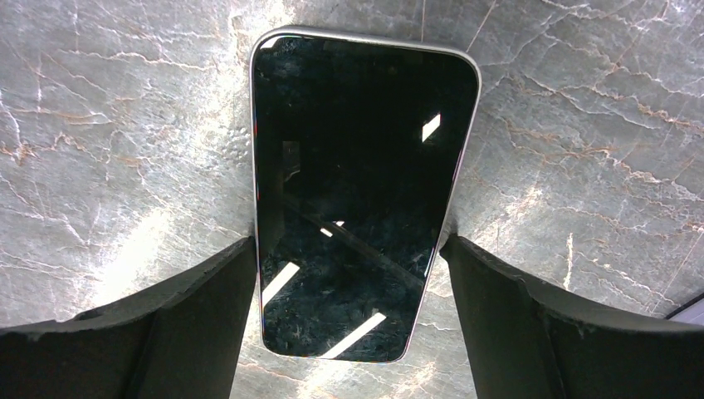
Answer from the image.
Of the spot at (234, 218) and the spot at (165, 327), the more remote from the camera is the spot at (234, 218).
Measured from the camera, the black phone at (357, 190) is 132 millimeters away.
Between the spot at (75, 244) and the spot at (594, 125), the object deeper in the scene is the spot at (75, 244).
